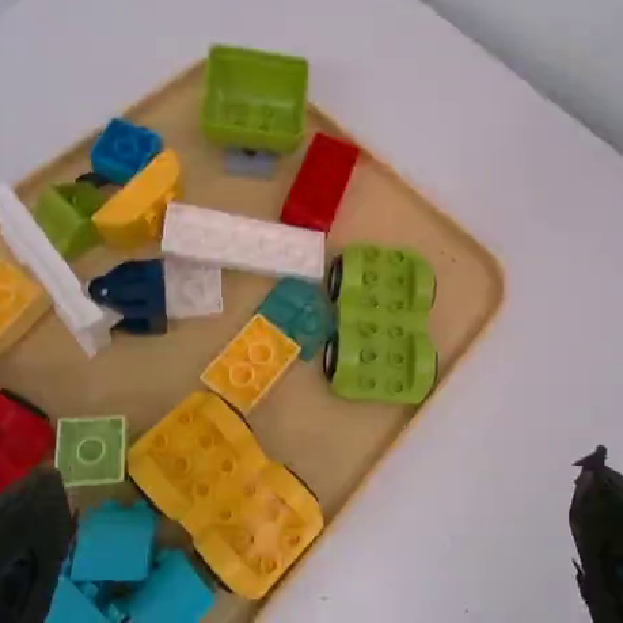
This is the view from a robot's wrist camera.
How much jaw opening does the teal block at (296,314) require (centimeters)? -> 4.3 centimeters
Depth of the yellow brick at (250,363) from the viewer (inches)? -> 11.4 inches
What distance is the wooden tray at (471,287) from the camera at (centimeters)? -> 35.3 centimeters
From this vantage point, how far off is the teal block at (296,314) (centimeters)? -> 31.2 centimeters
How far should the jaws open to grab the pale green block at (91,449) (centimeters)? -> 3.3 centimeters
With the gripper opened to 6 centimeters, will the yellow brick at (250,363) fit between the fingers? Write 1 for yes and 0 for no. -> 1
